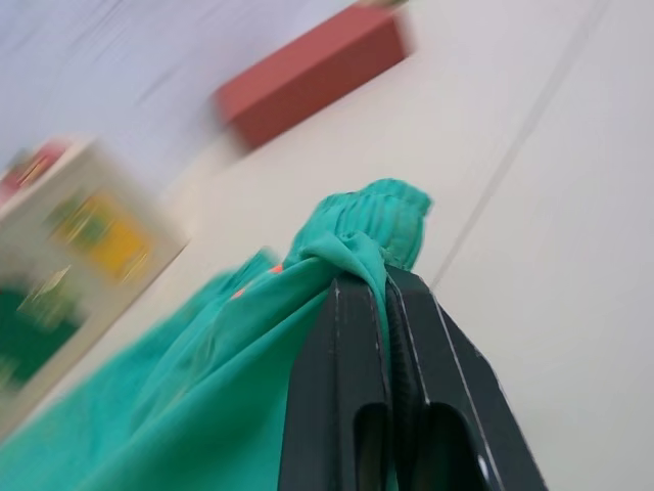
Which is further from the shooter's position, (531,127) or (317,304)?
(531,127)

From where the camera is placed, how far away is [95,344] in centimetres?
35.9

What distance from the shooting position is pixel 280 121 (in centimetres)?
48.2

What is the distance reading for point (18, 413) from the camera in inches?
12.91

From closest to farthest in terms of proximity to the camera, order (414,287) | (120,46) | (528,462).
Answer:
(528,462) < (414,287) < (120,46)

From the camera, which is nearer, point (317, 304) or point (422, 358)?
point (422, 358)

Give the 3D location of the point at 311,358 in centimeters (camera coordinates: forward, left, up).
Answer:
(6.4, 0.3, -1.8)

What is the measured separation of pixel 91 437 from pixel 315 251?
27.2 cm

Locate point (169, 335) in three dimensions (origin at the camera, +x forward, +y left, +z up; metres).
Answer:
(0.307, 0.121, -0.070)

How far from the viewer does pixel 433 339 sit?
0.217 feet

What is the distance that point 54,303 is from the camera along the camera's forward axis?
33.0 cm

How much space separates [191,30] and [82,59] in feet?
0.441

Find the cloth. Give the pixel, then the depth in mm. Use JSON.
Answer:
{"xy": [347, 234], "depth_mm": 97}

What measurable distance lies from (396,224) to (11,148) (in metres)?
0.450

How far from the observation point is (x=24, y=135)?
0.403m

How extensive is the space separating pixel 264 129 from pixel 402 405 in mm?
461

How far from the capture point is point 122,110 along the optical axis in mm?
466

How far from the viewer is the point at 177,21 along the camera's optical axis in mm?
484
